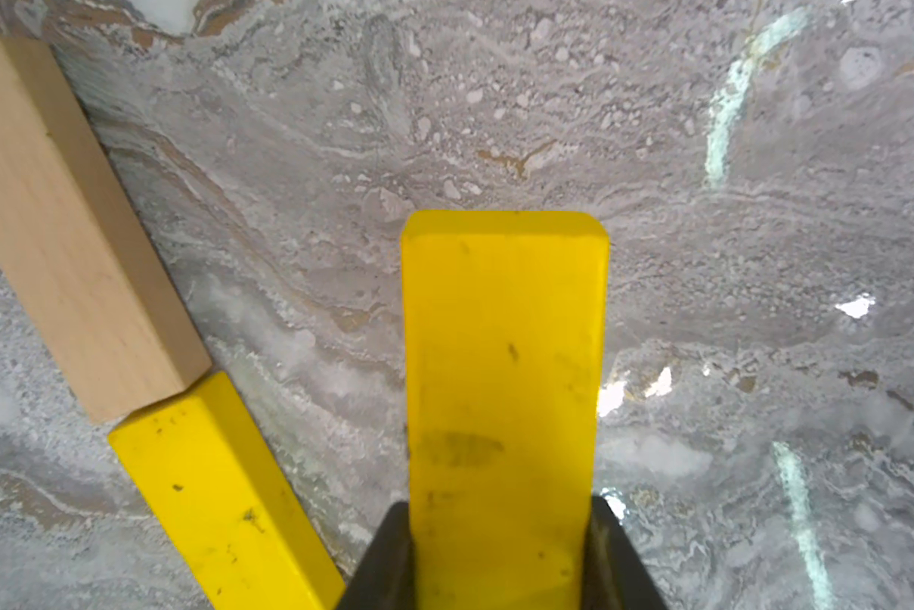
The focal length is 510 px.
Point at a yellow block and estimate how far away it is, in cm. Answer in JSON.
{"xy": [502, 274], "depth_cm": 7.1}
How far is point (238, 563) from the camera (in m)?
0.14
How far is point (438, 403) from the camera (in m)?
0.08
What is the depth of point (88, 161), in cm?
12.8
